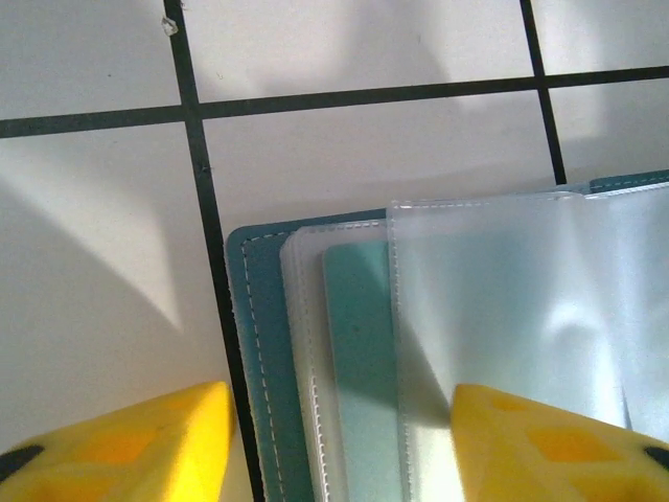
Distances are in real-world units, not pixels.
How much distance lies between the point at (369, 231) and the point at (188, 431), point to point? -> 5.6 centimeters.
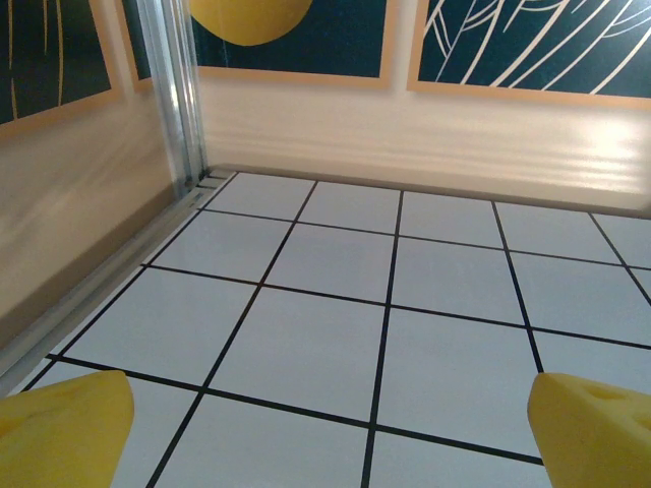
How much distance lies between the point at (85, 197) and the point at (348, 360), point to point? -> 29.6 centimeters.
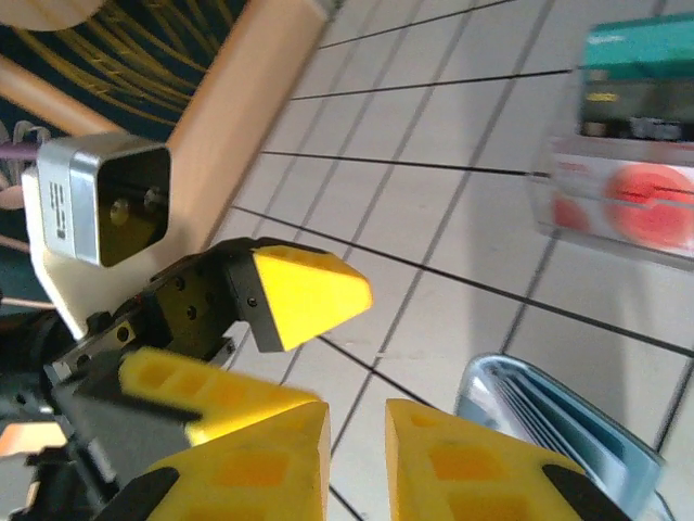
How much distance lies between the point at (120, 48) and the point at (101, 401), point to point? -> 66.2 centimeters.
